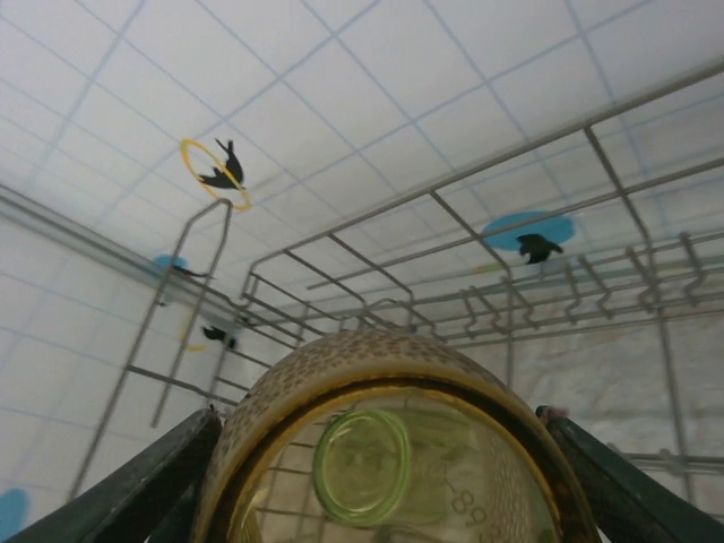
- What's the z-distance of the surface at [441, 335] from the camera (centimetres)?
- roughly 46.1 centimetres
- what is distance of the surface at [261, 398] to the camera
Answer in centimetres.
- roughly 8.1 centimetres
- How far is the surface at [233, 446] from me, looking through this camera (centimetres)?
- roughly 7.3 centimetres
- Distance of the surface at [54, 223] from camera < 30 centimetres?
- no
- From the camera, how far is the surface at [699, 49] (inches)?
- roughly 9.4 inches
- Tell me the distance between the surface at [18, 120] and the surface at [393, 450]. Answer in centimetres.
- roughly 54.6 centimetres
